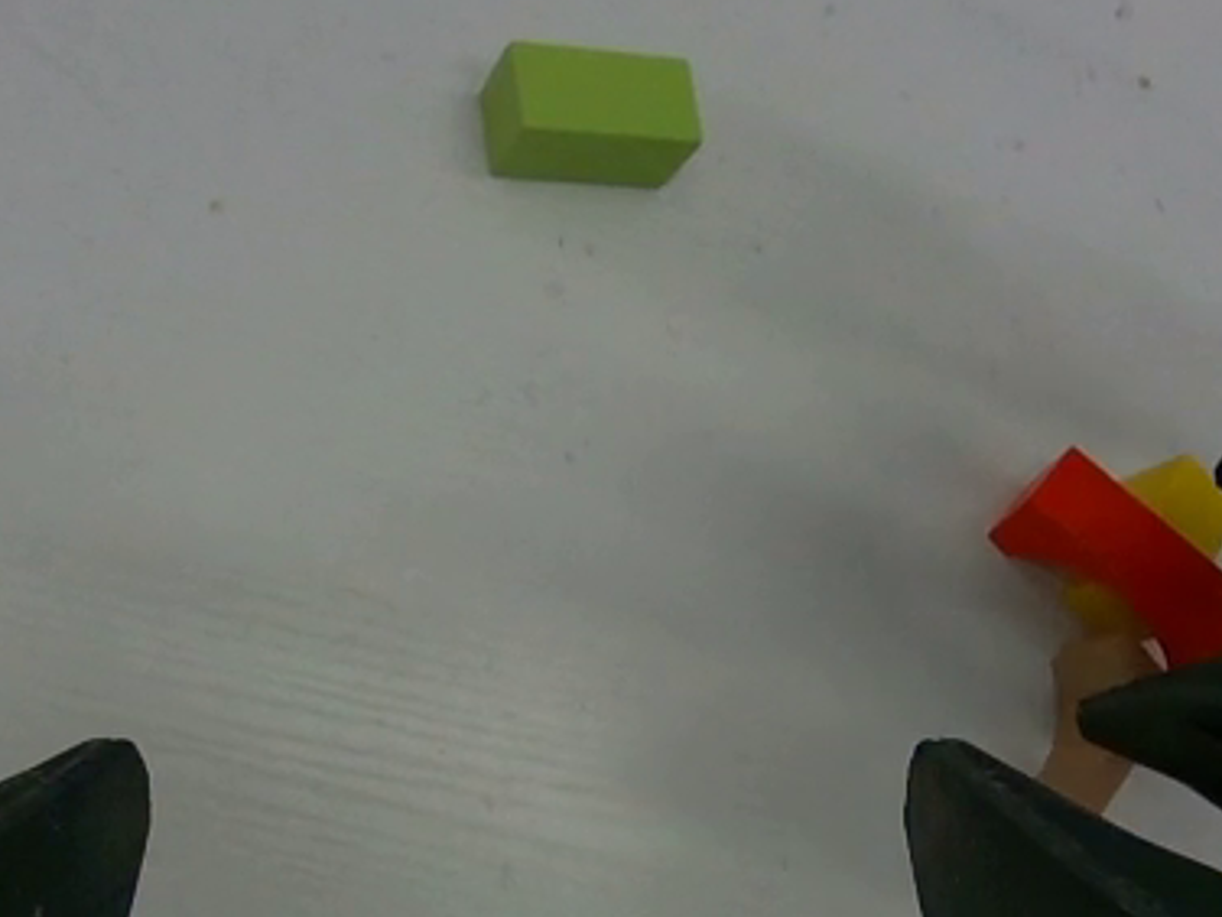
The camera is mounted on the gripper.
Name the side of the yellow block at (1181, 489) where the green block at (573, 115) isn't, right or left. right
If the yellow block at (1181, 489) and the green block at (573, 115) swapped places, which one would move leftward in the picture, the yellow block at (1181, 489) or the green block at (573, 115)? the yellow block
